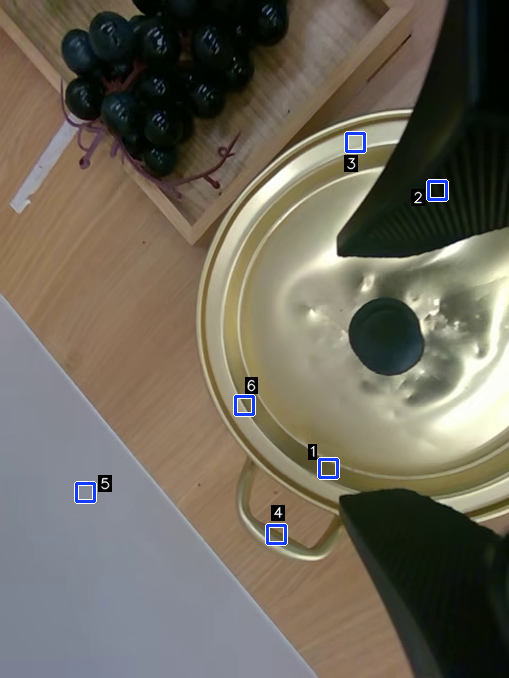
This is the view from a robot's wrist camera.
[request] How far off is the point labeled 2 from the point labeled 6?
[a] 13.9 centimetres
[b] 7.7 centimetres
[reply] [a]
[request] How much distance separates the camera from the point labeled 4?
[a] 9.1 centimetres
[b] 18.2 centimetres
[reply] [b]
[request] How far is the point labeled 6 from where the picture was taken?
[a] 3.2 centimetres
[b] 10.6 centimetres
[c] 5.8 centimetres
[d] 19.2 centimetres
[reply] [d]
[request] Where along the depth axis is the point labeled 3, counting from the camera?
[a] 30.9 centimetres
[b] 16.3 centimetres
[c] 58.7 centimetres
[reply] [b]
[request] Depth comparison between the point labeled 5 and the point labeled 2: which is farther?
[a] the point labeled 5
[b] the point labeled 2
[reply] [a]
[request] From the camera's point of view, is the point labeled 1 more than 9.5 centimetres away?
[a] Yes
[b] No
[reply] [a]
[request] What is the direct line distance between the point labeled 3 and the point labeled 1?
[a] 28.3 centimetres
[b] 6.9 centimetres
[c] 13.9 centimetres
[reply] [c]
